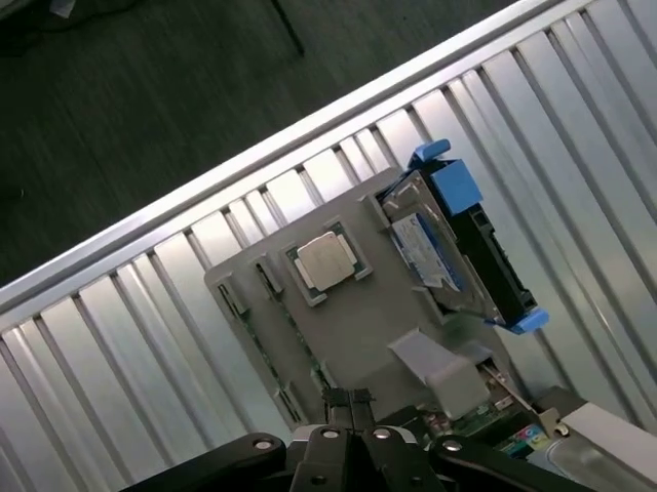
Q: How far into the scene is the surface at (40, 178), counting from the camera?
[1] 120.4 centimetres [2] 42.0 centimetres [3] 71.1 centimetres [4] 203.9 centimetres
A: 1
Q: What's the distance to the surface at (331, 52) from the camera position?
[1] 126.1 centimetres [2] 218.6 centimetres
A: 1
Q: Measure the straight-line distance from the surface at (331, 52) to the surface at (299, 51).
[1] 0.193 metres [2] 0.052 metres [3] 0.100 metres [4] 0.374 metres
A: 3
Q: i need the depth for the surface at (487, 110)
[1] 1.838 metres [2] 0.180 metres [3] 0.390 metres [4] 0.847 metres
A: 3
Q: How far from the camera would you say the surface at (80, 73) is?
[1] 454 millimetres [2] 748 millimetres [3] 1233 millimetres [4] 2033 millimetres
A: 3
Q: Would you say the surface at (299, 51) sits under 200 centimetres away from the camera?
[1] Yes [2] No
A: 1
